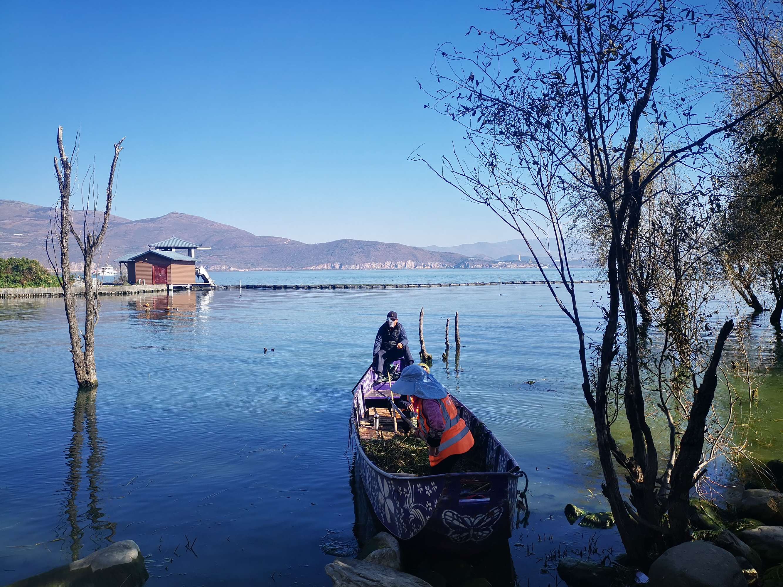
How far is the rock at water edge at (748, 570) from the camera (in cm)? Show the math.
Edges: (741, 556), (754, 585)
Physical size ≈ 35.4 cm
Size in the image = √((754 − 741)² + (585 − 556)²) = 32 px
Focal length ≈ 550 px
Distance = focal length × physical size / size in the image = 550 × 35.4 / 32 = 608.4 cm
